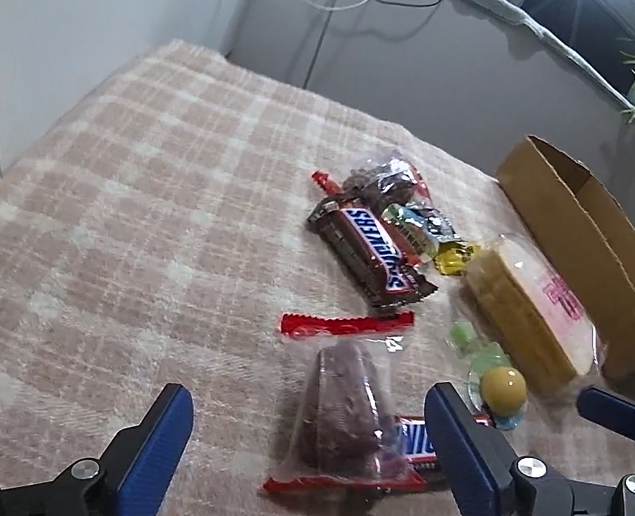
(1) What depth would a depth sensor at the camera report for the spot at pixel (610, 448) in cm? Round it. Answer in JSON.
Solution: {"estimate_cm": 20}
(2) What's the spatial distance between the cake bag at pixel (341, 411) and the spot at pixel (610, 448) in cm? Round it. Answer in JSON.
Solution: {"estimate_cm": 23}
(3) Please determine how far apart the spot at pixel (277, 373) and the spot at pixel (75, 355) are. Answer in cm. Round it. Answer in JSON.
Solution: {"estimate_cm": 8}
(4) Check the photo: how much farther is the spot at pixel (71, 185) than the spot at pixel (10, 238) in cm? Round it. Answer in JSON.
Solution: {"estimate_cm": 3}
